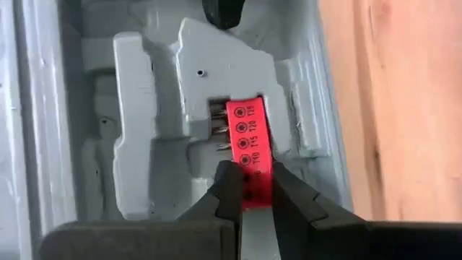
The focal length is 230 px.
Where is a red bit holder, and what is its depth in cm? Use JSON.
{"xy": [248, 144], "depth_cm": 10.2}
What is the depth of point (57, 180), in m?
0.096
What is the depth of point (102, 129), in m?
0.107
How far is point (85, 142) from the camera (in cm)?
10.4
